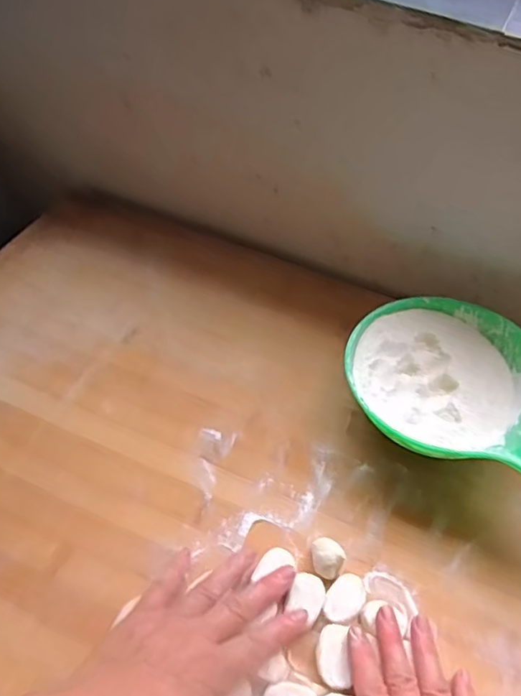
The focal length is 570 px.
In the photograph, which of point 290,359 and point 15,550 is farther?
point 290,359

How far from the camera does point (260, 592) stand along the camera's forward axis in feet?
1.323

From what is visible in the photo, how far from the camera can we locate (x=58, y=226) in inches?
26.08

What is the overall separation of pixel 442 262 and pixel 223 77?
0.279 meters

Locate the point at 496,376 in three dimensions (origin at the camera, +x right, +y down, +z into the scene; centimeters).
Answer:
(21.4, 2.5, 50.4)

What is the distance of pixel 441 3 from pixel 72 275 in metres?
0.428

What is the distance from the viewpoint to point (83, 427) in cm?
51.4

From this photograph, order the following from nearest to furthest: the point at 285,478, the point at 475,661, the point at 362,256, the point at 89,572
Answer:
the point at 475,661
the point at 89,572
the point at 285,478
the point at 362,256

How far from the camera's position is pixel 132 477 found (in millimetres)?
485

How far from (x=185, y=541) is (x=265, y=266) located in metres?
0.311

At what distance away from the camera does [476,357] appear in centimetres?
51.3

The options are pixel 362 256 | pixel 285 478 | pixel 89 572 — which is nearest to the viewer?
pixel 89 572

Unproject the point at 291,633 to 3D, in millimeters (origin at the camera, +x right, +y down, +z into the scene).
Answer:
(22, 195, 392)

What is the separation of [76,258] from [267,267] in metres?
0.205

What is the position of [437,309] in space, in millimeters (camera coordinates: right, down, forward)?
(169, -37, 535)

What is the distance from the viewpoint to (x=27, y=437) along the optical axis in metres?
0.505

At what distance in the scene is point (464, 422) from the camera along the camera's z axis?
18.83 inches

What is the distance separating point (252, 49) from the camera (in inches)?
19.80

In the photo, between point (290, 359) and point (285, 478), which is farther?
point (290, 359)

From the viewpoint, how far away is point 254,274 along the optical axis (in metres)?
0.626

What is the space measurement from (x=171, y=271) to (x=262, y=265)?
0.099 metres

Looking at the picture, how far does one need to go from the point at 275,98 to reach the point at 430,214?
18.2 centimetres

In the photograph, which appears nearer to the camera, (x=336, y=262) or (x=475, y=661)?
(x=475, y=661)
